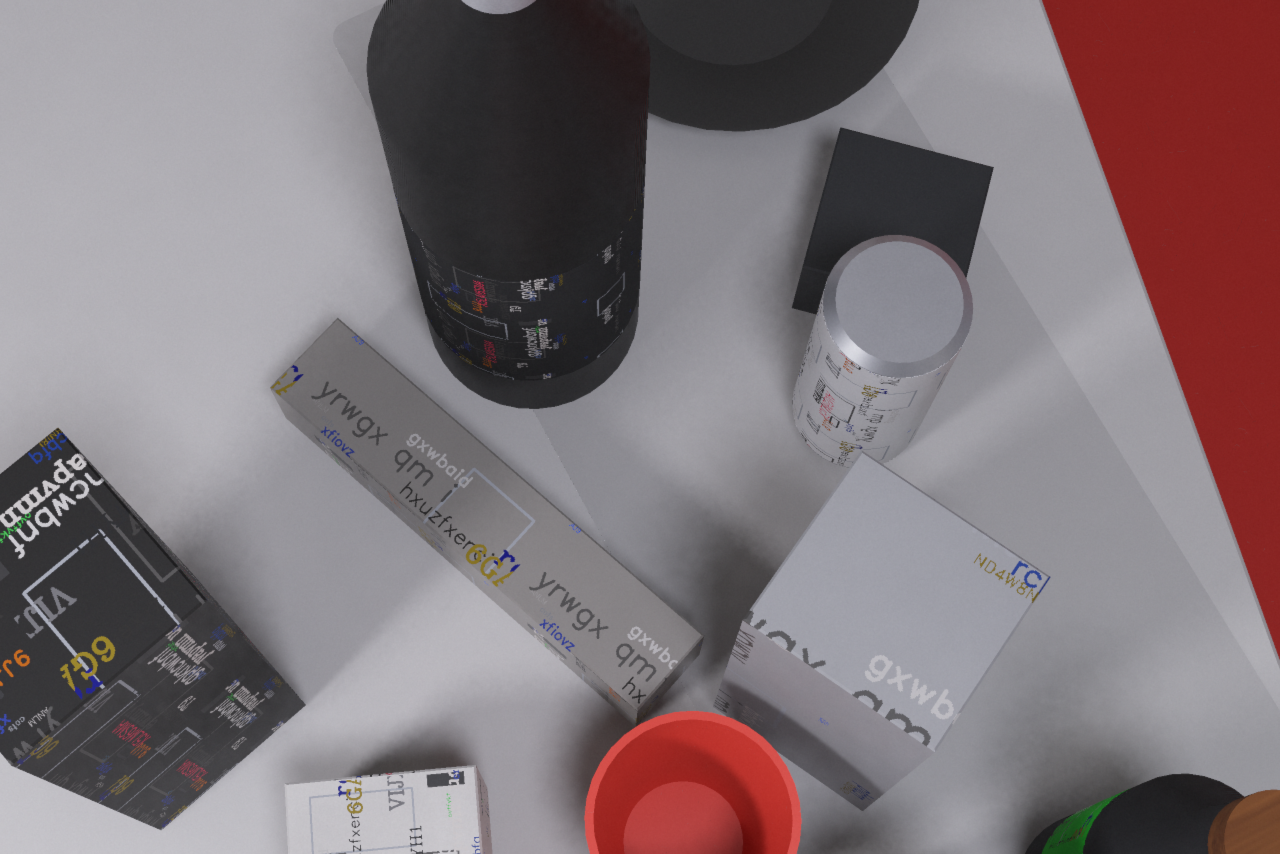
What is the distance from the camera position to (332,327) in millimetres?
826

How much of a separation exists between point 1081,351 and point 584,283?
0.809 ft

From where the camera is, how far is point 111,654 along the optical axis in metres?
0.62

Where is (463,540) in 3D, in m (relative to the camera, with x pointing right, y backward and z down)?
(-0.067, -0.804, 0.043)

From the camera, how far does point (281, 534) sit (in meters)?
0.85

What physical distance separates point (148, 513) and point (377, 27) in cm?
28.1

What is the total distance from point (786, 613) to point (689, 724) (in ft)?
0.34

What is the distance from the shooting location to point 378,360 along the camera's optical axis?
2.699 ft

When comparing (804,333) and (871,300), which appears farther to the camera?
(804,333)

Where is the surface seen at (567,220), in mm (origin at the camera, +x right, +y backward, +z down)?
(-23, -672, -66)

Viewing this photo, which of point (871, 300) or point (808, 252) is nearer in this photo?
point (871, 300)

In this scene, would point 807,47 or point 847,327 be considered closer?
point 847,327

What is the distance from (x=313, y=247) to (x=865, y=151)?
23.3cm

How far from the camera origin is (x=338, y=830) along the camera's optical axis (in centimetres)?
74.1

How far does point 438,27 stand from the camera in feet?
2.00

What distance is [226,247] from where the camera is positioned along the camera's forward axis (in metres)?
0.88

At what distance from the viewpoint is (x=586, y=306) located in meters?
0.76

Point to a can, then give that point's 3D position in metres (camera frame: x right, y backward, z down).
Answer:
[880,348], at (0.084, -0.734, -0.027)
